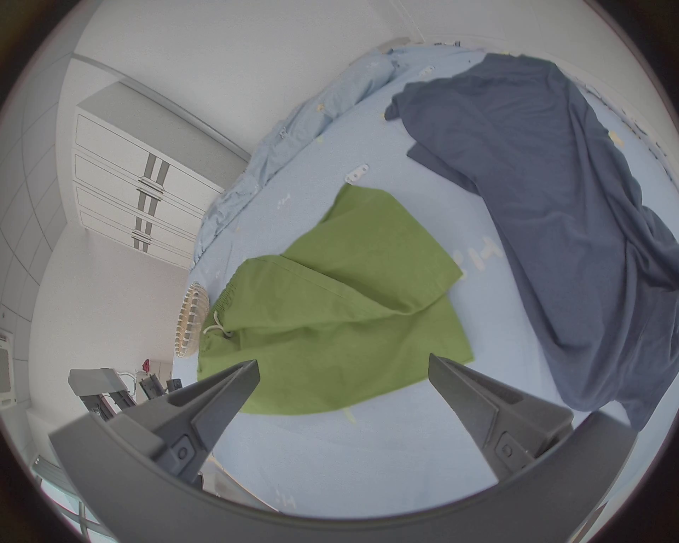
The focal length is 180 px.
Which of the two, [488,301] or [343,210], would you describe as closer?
[488,301]

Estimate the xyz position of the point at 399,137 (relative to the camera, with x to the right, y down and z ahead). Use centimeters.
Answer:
(11.1, -24.6, 27.8)

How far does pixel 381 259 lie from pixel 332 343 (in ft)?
0.36

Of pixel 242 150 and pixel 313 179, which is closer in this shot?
pixel 313 179

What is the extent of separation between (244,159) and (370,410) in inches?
77.37

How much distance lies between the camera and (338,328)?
20.6 cm

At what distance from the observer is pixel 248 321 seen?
267mm

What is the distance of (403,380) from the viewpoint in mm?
152

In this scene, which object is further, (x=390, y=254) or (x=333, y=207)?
(x=333, y=207)

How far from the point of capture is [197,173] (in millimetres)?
1007

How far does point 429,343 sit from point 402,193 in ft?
0.64

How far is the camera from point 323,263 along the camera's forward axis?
230 millimetres

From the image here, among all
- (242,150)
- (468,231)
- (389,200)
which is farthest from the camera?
(242,150)

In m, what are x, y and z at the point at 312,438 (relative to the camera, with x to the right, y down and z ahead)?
(-0.033, 0.215, 0.185)

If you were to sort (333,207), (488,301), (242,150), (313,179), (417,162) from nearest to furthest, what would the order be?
(488,301) < (417,162) < (333,207) < (313,179) < (242,150)

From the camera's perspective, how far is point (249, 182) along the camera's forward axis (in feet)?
2.12

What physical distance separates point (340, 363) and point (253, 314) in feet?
0.51

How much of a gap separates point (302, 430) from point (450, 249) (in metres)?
0.29

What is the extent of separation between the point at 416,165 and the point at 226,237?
76.5 centimetres

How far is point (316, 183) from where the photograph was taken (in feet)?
1.26

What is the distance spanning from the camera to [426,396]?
0.14m

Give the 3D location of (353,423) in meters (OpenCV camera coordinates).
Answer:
(0.016, 0.167, 0.167)

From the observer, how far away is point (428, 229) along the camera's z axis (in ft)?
0.64
